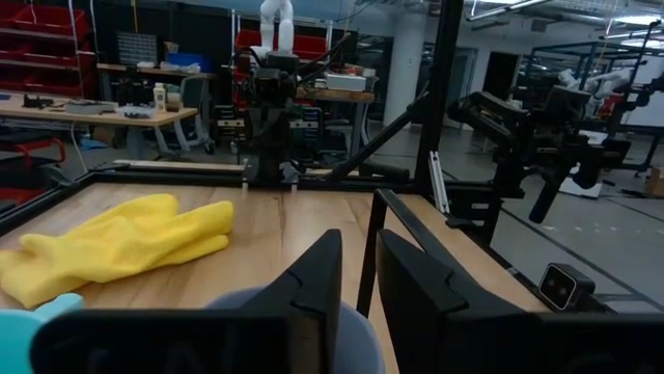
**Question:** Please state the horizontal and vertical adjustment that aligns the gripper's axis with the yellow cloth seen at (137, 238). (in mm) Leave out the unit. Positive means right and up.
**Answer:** (-251, -138)

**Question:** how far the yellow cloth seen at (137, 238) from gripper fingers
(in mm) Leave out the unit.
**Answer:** 390

